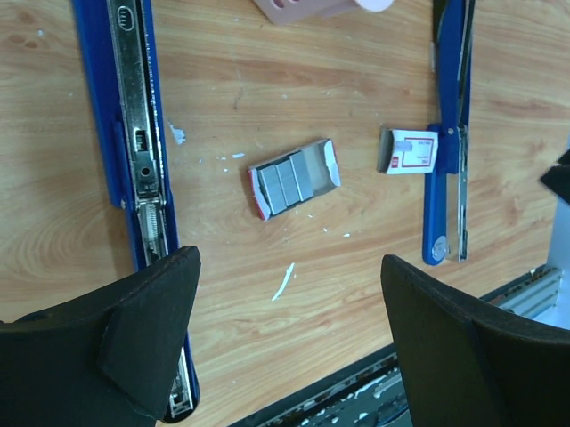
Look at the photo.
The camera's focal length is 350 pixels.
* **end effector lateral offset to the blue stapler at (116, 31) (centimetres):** left by 8.0
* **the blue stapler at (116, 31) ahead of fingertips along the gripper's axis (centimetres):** 8.2
